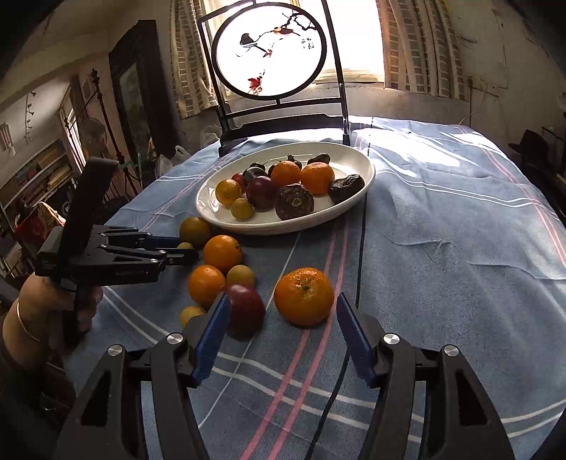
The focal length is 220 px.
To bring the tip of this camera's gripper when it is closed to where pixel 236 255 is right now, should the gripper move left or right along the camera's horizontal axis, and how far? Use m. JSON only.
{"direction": "left", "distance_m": 0.046}

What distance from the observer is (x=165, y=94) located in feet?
3.96

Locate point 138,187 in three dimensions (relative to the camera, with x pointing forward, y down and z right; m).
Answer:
(1.818, -0.549, -1.497)

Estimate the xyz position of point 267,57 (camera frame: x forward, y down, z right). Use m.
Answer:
(0.408, -0.467, -0.044)

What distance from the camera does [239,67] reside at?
0.43m

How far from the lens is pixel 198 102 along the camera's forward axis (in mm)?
1038

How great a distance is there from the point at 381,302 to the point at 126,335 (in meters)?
0.24

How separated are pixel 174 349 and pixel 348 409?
103mm

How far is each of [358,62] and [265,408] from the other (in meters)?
1.34

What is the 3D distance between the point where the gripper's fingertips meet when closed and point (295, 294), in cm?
1.6

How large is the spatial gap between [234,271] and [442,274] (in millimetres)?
181

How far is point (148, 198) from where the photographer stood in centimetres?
42.7

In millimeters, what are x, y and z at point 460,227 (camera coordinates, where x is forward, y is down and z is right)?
(192, -16, 204)

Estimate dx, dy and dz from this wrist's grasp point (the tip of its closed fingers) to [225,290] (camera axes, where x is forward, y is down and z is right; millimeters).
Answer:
(23, -1, -44)

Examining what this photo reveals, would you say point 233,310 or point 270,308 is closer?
point 233,310

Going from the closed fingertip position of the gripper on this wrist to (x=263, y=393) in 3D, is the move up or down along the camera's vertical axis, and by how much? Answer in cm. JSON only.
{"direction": "down", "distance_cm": 6.4}

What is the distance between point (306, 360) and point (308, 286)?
0.05 meters

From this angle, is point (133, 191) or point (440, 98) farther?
point (133, 191)

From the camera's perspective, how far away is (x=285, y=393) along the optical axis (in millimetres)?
116

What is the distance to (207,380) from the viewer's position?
12.7 cm

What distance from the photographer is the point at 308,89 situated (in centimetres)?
100.9

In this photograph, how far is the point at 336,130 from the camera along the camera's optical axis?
0.56 meters

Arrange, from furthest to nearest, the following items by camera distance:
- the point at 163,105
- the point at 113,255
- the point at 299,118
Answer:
the point at 163,105 → the point at 299,118 → the point at 113,255

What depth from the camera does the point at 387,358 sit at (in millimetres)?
67

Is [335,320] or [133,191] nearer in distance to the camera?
[335,320]

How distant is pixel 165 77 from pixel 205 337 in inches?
74.82

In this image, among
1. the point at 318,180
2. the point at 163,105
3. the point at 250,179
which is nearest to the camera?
the point at 318,180
